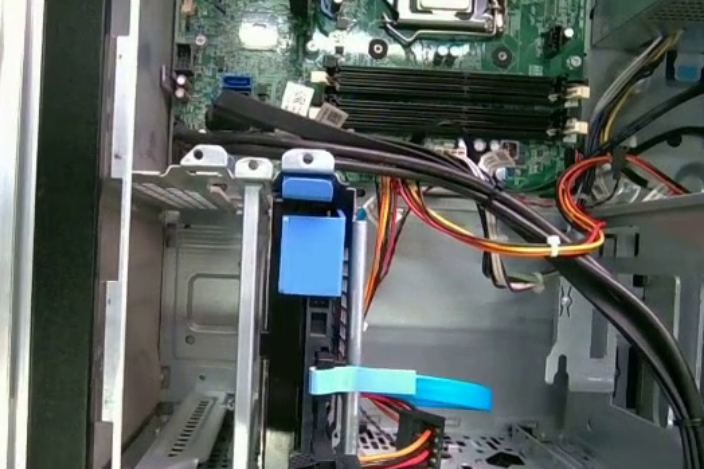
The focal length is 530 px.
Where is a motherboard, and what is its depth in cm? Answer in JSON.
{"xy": [437, 40], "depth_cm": 31.7}
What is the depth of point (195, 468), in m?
0.213
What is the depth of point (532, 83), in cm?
31.2
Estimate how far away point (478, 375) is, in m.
0.335
